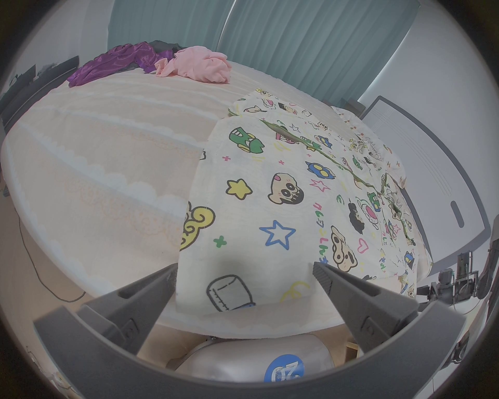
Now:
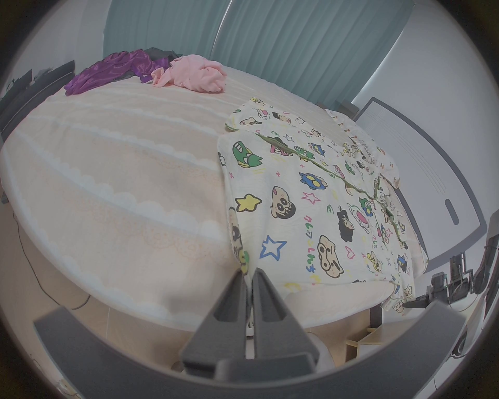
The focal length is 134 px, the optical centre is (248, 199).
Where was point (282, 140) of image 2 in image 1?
[288, 129]
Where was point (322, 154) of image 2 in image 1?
[329, 147]
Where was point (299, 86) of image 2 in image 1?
[304, 83]
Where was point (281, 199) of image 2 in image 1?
[287, 185]
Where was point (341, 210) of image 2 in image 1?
[350, 202]
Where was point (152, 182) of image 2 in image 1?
[147, 163]
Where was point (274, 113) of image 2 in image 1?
[279, 104]
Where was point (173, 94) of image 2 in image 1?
[176, 83]
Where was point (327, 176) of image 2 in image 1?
[335, 167]
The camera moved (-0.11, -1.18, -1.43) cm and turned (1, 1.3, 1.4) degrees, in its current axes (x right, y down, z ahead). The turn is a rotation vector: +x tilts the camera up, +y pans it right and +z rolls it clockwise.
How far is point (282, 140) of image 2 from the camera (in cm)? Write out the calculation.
Same point in image 1: (288, 129)
Lens distortion: too large to triangulate
Estimated depth ~ 24.2 cm
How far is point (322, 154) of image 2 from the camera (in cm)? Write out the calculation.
Same point in image 1: (329, 147)
Lens distortion: too large to triangulate
Estimated depth ~ 30.1 cm
